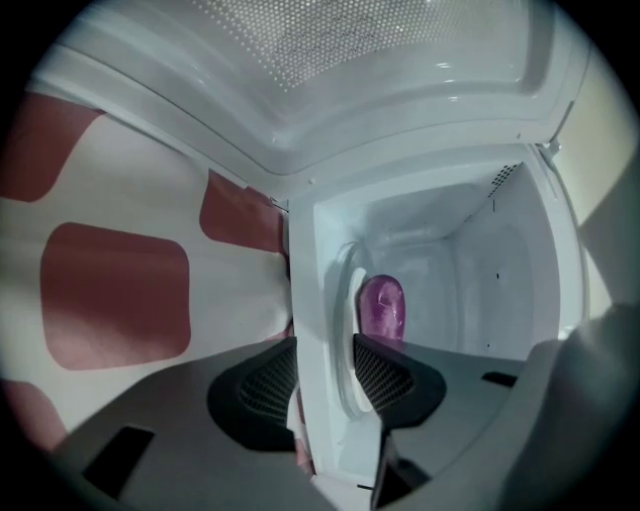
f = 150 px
[request] How far away from the viewer does the spot at pixel <344, 232> sit, in centimetres?
[reply] 17.3 centimetres
[request] What's the camera's distance to the spot at pixel <336, 225>, in centimetres?
[reply] 15.7 centimetres
[request] How far away from the viewer does the spot at pixel <416, 305> sit, in centimetres?
[reply] 29.6 centimetres
[request] What depth does the camera see the spot at pixel <305, 161> at, in centimetres?
[reply] 9.2 centimetres
[request] Report the depth value at the spot at pixel <298, 278>. (Unit: centimetres)
[reply] 12.7 centimetres
[request] i need the depth for the spot at pixel <203, 174>
(Unit: centimetres)
[reply] 8.5 centimetres
